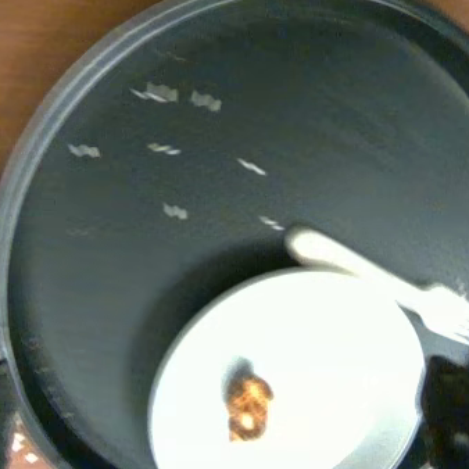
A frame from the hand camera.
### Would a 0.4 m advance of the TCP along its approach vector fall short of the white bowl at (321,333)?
No

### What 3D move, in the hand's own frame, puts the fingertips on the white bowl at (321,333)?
Right: 0.067 m; down: 0.129 m; forward: 0.170 m

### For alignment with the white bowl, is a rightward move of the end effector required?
Yes

